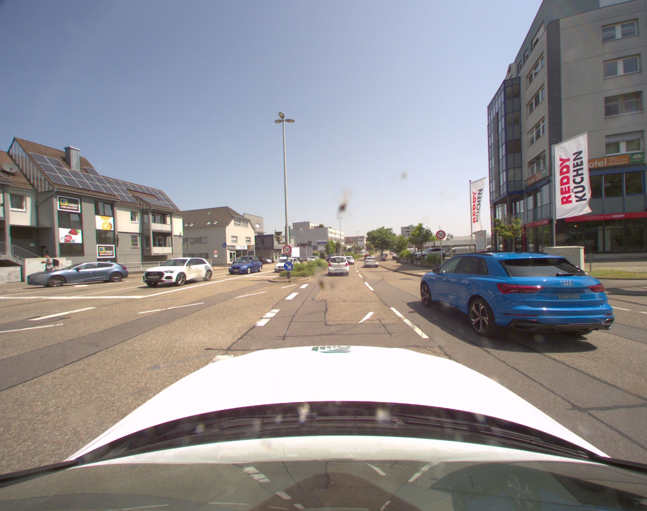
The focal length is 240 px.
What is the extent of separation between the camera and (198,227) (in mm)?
48784

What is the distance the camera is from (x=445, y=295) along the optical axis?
19.8 feet

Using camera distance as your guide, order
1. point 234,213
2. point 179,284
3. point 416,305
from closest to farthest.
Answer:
point 416,305, point 179,284, point 234,213

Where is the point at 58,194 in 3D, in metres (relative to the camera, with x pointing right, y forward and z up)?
(-24.62, 22.14, 5.38)

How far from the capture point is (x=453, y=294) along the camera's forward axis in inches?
221

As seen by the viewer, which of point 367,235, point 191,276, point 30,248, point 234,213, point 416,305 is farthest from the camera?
point 367,235

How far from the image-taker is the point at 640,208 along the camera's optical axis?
62.4 feet

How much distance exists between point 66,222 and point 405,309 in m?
33.9

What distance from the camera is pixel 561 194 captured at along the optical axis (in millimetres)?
13145

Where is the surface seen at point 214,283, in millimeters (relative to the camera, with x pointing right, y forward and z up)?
(-6826, 14488, -1746)

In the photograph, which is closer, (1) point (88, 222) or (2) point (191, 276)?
(2) point (191, 276)

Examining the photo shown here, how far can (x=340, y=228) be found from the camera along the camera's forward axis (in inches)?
2273

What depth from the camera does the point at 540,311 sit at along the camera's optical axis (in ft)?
11.5

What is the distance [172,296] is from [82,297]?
12.9 ft

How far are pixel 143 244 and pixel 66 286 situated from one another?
764 inches

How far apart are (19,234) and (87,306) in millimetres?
23645

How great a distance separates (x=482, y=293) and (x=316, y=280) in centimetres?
1155

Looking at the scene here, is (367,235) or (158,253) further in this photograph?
(367,235)

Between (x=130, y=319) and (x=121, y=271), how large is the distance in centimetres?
1392

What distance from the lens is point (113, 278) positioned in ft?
53.2

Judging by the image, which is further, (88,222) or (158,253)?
(158,253)

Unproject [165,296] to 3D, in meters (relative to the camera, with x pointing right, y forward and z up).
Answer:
(-6.58, 9.81, -1.70)

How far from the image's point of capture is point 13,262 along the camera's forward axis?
20139 millimetres
